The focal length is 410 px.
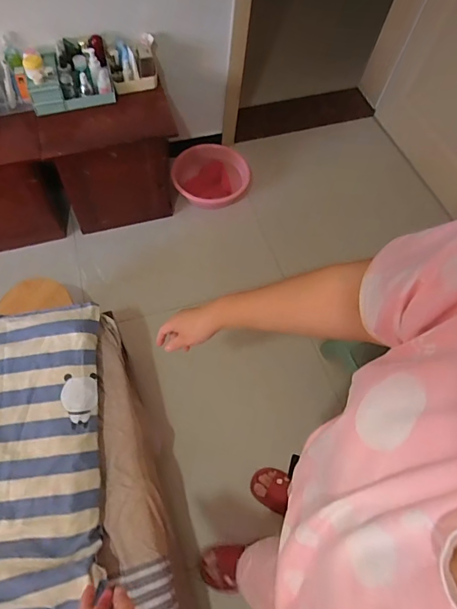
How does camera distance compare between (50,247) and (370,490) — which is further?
(50,247)

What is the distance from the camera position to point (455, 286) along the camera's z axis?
1.068ft

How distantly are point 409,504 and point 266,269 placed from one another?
183.5 cm

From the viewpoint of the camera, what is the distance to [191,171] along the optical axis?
1701 mm

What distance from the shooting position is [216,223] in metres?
1.902

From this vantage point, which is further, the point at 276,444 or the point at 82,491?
the point at 276,444

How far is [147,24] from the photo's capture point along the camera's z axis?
126.3 centimetres

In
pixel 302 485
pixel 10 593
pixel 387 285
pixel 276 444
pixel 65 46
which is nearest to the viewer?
pixel 387 285

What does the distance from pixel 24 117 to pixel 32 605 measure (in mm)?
1346

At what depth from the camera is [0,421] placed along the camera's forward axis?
0.889m

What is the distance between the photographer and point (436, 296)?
338 millimetres

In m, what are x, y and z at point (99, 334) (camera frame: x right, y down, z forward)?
(-0.343, 0.073, 1.052)

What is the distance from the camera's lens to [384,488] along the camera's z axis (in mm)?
297

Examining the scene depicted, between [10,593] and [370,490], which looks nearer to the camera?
[370,490]

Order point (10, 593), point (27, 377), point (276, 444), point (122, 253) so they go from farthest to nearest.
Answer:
point (122, 253) > point (276, 444) > point (27, 377) > point (10, 593)

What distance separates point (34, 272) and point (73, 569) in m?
1.191

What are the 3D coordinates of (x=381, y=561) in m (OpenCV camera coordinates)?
(0.088, 0.151, 0.280)

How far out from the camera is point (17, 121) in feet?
4.203

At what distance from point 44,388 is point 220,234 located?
1.198 metres

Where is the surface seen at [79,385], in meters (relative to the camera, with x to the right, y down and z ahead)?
(-0.352, 0.181, 0.943)

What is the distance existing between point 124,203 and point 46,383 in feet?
2.804

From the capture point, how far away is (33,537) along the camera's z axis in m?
0.814

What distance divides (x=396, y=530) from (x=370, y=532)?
0.81 inches
